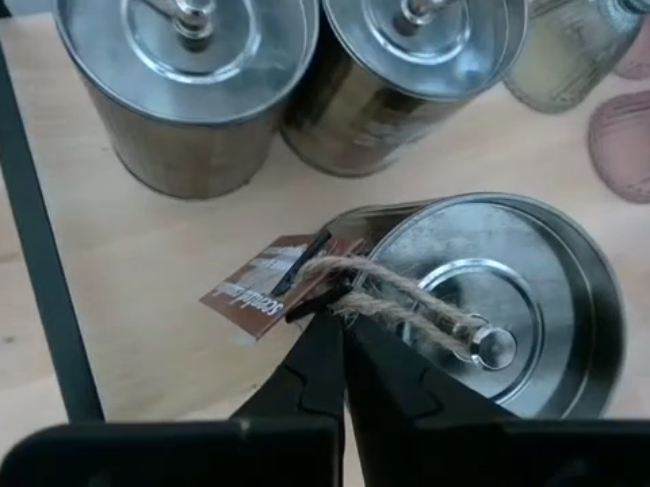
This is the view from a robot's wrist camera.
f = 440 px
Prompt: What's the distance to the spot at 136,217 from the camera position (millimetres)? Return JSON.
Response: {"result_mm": 194}

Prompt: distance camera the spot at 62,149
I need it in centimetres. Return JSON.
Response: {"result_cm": 18.9}

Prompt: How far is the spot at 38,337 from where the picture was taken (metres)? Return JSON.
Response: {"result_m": 0.299}

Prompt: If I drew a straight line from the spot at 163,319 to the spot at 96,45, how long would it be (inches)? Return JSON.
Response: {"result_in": 4.6}

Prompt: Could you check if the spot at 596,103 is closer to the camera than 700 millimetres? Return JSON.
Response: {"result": true}

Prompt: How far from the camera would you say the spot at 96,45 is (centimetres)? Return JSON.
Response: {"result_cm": 11.7}

